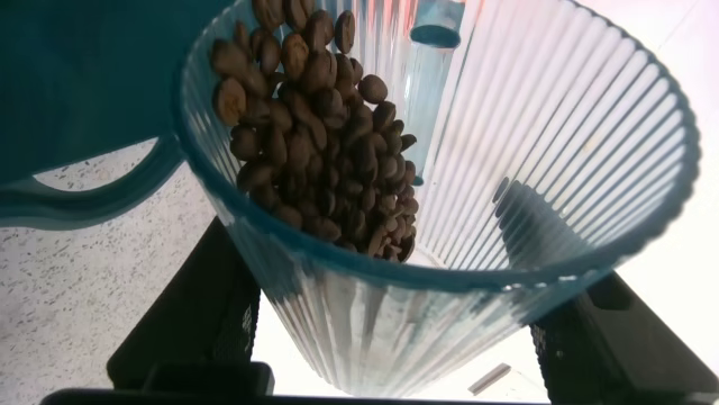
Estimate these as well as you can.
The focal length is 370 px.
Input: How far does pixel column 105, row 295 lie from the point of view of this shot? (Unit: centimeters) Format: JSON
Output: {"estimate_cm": 27.2}
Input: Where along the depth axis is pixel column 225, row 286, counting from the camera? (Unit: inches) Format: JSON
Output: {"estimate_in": 3.2}
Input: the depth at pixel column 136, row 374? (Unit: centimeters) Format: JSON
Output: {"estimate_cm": 6.4}
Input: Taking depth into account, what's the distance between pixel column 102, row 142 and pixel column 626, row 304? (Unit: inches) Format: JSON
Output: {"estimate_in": 5.3}
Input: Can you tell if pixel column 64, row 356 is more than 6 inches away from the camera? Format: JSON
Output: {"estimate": true}
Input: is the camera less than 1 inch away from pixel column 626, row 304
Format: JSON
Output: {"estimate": false}
